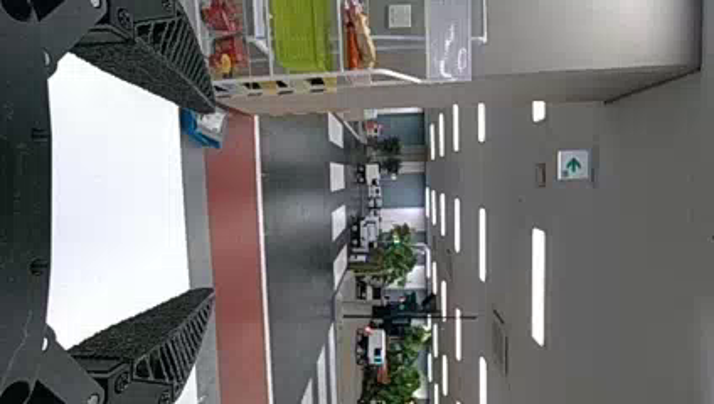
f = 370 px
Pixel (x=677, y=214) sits 2.1 meters from the camera.
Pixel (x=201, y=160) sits 2.2 meters from the camera.
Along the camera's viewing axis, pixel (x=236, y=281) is 2.7 meters out.
